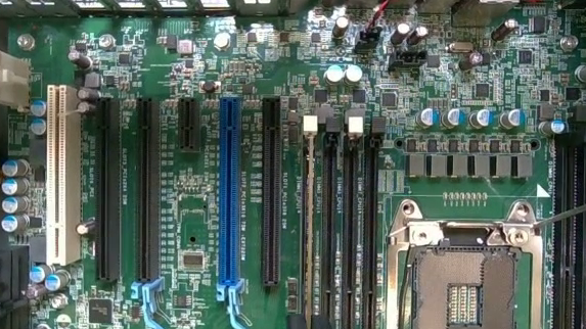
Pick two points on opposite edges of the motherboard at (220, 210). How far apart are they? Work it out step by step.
True size: about 27.8 cm
Endpoints: (10, 215), (570, 204)
Size in pixels = sqrt((570 - 10)^2 + (215 - 204)^2) = 560 px
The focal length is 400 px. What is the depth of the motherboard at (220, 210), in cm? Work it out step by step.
Depth = focal length * true size / size in pixels = 400 * 27.8 / 560 = 19.9 cm
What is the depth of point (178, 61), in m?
0.203
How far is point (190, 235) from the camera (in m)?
0.203
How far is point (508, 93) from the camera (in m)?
0.198
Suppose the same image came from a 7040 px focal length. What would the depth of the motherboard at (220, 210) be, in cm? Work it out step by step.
Depth = focal length * true size / size in pixels = 7040 * 27.8 / 560 = 349.5 cm
